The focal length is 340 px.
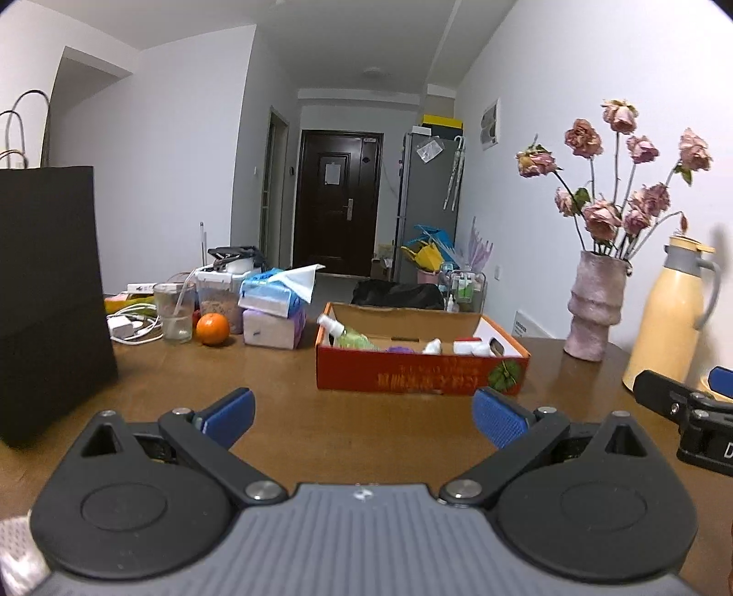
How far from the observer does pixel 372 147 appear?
450.4 cm

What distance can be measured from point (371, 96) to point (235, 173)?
254.1 centimetres

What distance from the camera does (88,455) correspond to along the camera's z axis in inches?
2.43

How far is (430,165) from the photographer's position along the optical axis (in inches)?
116.32

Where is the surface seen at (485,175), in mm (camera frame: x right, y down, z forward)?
(882, -952, 2271)

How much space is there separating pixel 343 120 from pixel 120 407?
487.7 cm

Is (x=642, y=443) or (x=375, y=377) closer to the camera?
(x=642, y=443)

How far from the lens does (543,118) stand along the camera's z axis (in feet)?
4.379

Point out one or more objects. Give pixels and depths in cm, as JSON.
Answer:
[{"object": "brown wooden table", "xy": [284, 413], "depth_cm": 42.0}]

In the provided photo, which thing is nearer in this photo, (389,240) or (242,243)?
(242,243)

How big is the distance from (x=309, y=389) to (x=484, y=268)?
6.593 ft

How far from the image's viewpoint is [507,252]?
185.7 centimetres

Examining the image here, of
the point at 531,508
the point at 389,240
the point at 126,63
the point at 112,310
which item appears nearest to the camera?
the point at 531,508

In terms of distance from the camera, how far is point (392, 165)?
4.569 metres

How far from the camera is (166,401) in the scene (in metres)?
0.399

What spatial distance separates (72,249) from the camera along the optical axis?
0.340m

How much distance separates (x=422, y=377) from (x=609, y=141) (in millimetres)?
1080

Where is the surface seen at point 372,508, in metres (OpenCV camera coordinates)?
(0.001, 0.036, 0.054)
